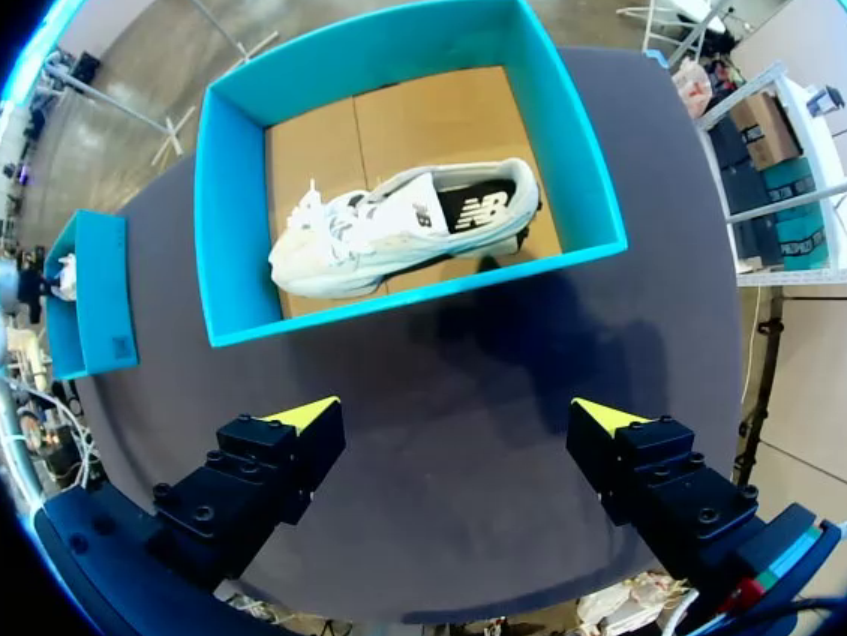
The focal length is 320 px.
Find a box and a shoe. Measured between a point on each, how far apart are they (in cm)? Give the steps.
Box: at (365, 54), depth ~ 28.4 cm
Shoe: at (341, 246), depth ~ 26.7 cm
Gap across the image ~ 23.7 cm
Depth gap = 28.4 - 26.7 = 1.7 cm
Total distance = sqrt(gap across the image**2 + depth gap**2) = sqrt(23.7**2 + 1.7**2) = 23.8 cm
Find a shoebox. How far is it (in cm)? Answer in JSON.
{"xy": [294, 92], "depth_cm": 30.6}
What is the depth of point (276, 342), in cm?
36.2
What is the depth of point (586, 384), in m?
0.363
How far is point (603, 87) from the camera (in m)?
0.364
